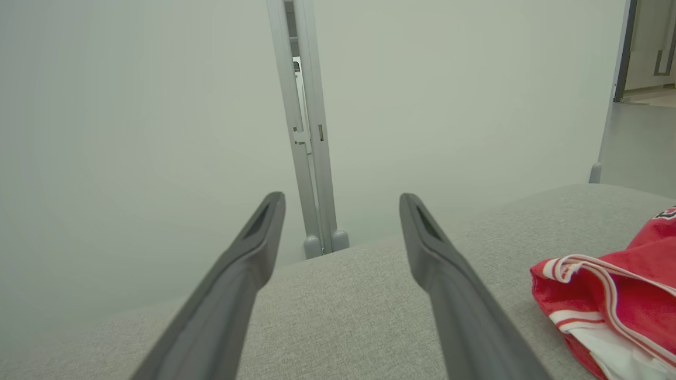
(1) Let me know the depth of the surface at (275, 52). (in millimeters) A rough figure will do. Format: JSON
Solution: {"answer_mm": 544}
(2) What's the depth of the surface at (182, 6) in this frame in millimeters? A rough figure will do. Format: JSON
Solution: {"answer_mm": 474}
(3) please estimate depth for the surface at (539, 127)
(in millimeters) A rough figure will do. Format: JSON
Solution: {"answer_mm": 817}
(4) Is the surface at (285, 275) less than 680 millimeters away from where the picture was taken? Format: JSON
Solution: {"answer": true}
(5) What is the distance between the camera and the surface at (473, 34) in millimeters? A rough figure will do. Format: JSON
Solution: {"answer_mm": 656}
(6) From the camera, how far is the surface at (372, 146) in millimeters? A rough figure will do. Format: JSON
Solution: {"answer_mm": 661}
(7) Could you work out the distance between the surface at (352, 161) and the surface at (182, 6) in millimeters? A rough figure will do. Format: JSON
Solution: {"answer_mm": 434}
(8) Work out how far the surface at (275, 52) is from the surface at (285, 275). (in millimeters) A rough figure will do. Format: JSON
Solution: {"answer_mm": 418}
